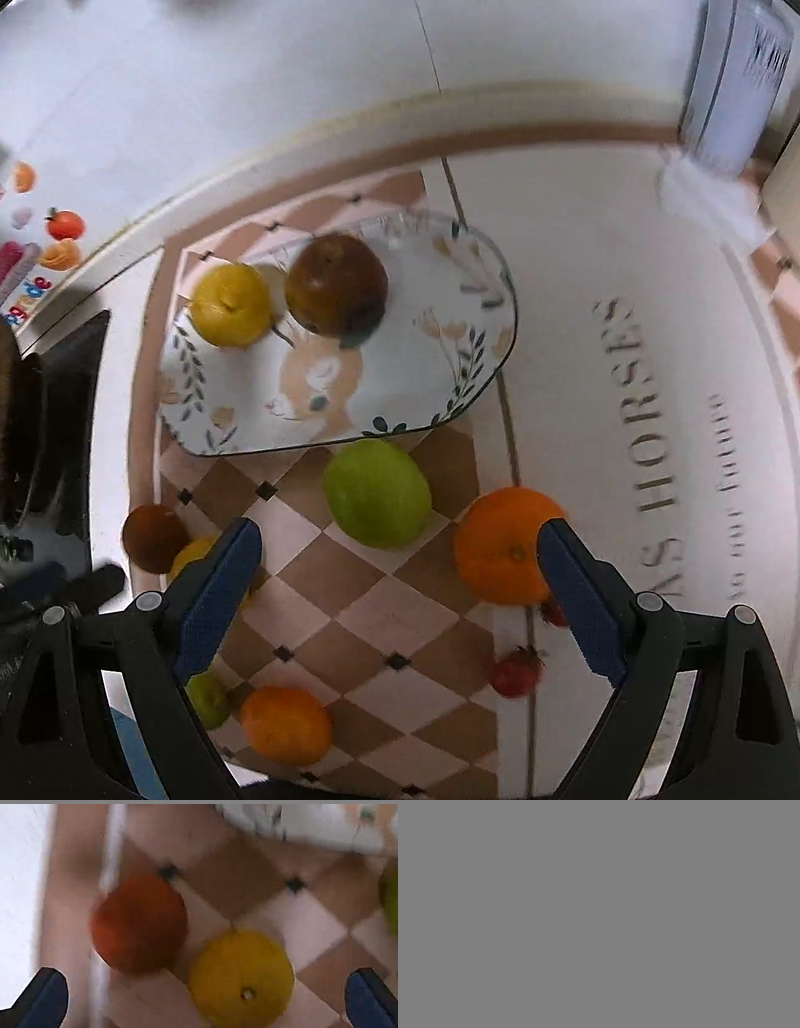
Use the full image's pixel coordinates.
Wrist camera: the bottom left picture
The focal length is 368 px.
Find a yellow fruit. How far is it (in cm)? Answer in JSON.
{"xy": [241, 978], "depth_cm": 17.9}
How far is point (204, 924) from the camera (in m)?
0.233
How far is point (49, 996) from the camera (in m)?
0.096
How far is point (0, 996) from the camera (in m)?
0.213
